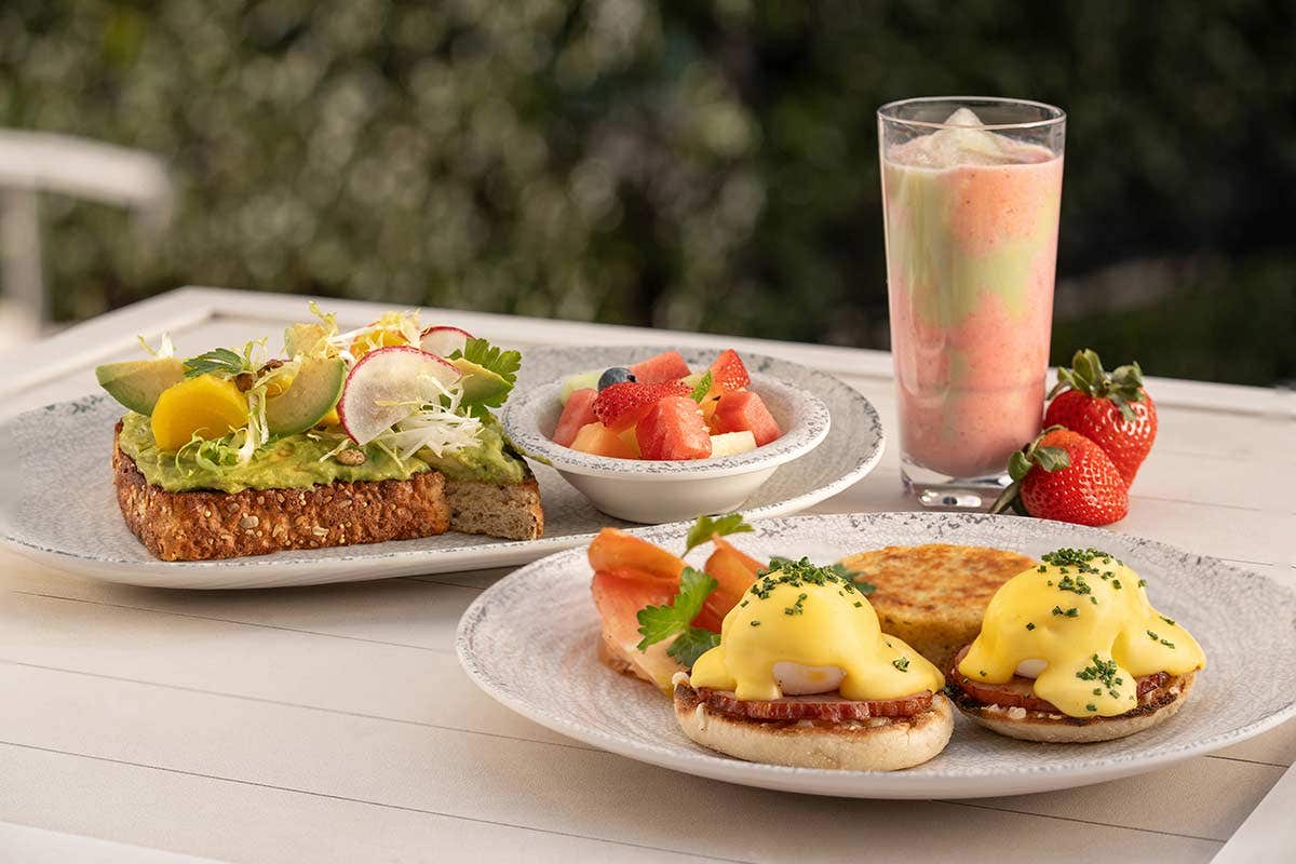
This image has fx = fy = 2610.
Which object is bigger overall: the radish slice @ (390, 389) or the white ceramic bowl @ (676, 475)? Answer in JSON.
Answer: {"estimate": "white ceramic bowl"}
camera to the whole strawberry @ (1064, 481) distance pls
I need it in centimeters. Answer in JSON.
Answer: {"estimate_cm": 94.3}
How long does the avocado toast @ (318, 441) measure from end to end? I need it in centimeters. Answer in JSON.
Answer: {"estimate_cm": 13.4}
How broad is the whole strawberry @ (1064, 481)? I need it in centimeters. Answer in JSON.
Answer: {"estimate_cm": 3.2}
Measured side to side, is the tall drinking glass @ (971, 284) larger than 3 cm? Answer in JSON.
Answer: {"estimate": true}
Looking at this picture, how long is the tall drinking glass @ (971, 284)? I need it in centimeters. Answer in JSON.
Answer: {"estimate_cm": 15.0}
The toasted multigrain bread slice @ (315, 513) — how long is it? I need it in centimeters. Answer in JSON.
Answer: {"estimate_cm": 14.4}
